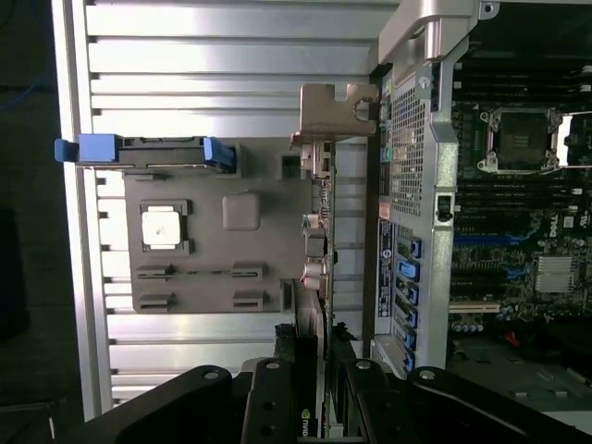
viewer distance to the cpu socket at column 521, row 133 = 41.8 cm
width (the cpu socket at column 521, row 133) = 8.2 cm
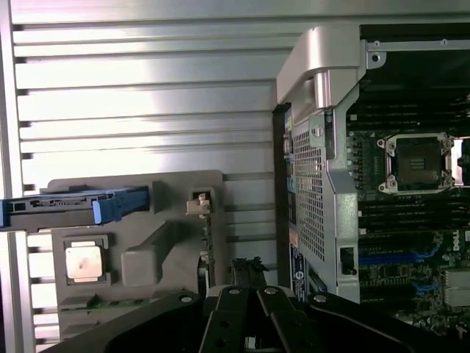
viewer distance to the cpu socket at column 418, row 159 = 35.7 cm
